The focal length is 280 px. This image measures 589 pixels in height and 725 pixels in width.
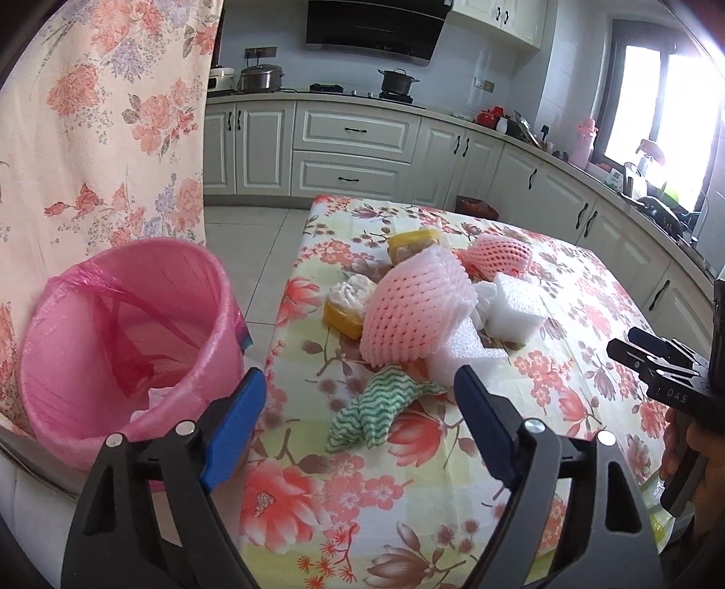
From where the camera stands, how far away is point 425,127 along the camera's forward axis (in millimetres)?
1415

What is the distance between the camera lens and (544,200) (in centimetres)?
112.6

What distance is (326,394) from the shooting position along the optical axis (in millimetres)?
231

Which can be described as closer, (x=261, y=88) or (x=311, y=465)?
(x=311, y=465)

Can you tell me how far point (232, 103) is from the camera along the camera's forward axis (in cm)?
124.5

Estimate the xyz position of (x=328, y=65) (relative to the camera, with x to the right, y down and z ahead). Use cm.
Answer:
(-23.1, -168.7, 148.9)

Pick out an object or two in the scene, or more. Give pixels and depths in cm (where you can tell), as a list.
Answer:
- flowered curtain (104, 127)
- pink-lined bin (132, 345): 28.1 cm
- green wavy cloth (376, 408): 19.7 cm

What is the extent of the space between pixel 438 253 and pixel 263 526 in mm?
234

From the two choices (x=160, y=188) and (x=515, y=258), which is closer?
(x=515, y=258)

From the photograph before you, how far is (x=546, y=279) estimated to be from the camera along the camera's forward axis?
43.3cm

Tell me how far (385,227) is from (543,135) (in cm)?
175.7

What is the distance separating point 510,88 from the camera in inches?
60.49

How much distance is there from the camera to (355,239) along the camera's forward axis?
42.3 centimetres

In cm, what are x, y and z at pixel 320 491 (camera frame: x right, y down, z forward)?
(-3.0, 14.2, 16.9)

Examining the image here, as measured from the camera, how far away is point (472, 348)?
0.731 feet

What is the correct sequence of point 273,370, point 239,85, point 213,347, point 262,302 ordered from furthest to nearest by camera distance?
point 239,85 > point 262,302 > point 273,370 > point 213,347

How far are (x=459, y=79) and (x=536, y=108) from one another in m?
0.64

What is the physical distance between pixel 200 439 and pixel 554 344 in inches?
15.69
